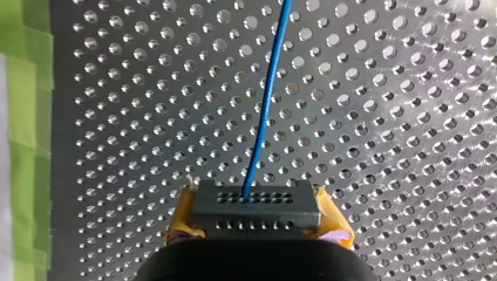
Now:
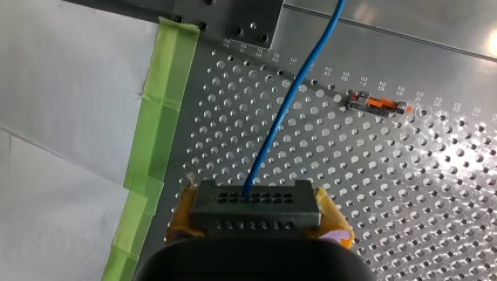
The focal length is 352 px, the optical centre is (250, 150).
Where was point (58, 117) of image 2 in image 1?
out of view
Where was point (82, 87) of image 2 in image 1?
out of view
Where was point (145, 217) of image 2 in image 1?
[40, 93]
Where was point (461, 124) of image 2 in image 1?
out of view
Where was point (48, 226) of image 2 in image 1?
out of view
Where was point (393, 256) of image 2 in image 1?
[419, 108]
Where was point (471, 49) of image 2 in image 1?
out of view
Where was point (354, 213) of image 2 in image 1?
[359, 46]
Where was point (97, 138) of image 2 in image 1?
out of view
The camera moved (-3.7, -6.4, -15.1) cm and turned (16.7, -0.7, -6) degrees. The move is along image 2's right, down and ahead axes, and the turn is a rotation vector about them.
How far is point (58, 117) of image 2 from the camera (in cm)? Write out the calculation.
In image 1: out of view, so can't triangulate
Depth by eye ≈ 46.3 cm
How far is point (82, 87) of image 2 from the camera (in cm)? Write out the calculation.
In image 1: out of view, so can't triangulate
Depth by eye ≈ 45.0 cm
